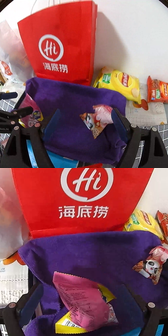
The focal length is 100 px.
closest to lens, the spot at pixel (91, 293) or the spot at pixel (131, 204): spot at pixel (91, 293)
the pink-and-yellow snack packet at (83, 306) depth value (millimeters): 115
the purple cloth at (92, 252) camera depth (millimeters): 237
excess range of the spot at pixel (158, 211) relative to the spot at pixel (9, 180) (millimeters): 215
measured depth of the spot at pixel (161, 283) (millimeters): 207
